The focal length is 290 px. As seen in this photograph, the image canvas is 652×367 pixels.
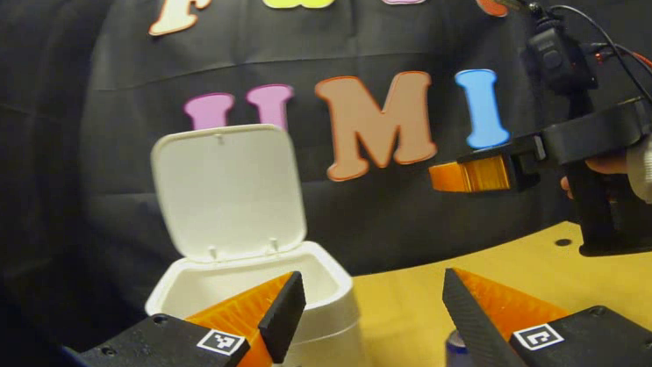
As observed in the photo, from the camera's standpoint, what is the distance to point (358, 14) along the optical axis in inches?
25.71

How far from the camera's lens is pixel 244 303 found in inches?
4.64

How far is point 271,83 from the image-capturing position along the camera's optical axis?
26.01 inches

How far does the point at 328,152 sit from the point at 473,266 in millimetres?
510

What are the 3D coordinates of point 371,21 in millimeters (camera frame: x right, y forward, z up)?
(116, 657, 521)

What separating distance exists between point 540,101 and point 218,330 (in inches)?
37.91

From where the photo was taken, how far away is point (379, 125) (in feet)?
2.268

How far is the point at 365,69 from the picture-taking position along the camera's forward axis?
671 millimetres

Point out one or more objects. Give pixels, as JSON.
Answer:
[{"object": "pop can", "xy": [460, 354]}]

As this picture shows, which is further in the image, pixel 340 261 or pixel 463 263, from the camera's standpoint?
pixel 340 261

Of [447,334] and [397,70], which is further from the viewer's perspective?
[397,70]

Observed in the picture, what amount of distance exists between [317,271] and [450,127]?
60.1cm

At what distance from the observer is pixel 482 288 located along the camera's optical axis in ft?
0.361

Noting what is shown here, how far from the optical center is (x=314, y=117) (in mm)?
681

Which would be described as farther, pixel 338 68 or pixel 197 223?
pixel 338 68

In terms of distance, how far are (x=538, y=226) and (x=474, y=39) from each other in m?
0.764

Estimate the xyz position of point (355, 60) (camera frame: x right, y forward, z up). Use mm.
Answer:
(72, 668, 370)

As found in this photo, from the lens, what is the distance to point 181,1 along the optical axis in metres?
0.618
